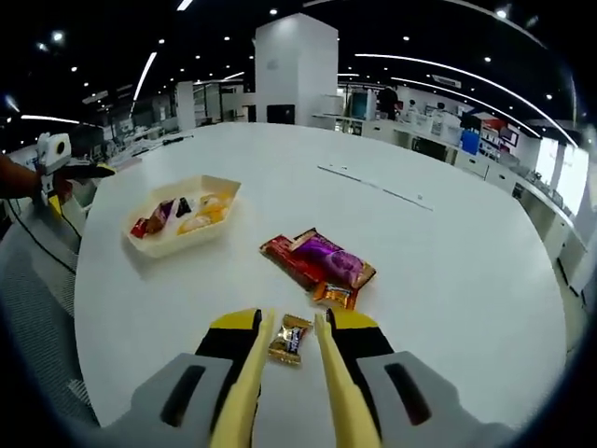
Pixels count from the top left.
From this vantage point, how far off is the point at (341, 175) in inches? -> 17.2 in
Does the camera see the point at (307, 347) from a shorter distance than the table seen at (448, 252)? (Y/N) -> Y
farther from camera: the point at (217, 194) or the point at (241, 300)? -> the point at (217, 194)
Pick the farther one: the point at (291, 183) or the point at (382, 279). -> the point at (291, 183)
